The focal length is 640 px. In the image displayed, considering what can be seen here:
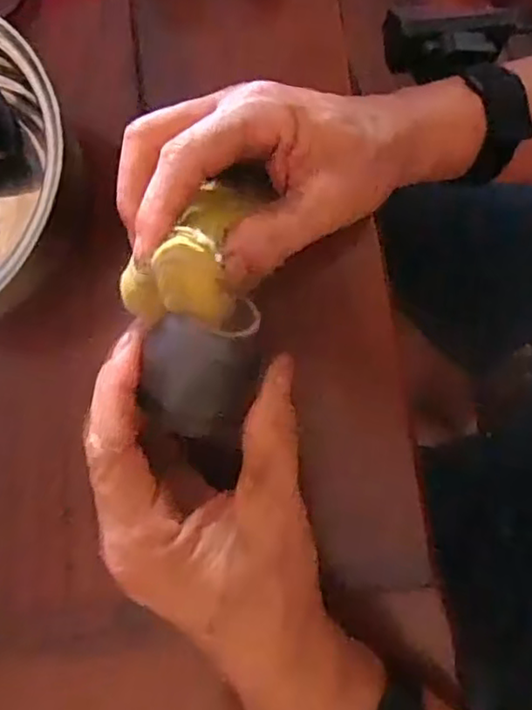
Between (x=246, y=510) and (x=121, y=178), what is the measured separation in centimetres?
14.8

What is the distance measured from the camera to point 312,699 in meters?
0.29

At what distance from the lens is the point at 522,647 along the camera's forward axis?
0.52 metres

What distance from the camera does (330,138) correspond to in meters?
0.27

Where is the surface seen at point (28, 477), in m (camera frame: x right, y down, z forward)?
(-0.130, 0.059, 0.381)

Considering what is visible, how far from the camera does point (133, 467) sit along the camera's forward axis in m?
0.27

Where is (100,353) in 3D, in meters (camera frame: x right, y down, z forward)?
(-0.104, -0.009, 0.421)

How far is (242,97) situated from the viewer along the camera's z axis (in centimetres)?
26.2

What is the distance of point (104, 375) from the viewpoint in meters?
0.27

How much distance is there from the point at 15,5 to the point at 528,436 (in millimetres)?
463

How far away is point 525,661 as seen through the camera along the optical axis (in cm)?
51.6

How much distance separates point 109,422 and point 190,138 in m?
0.12

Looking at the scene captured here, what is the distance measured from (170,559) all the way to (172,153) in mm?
158

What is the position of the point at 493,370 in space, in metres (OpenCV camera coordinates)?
(0.183, 0.003, 0.519)

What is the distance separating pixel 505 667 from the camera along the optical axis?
20.50 inches

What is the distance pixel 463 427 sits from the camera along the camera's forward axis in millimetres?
512
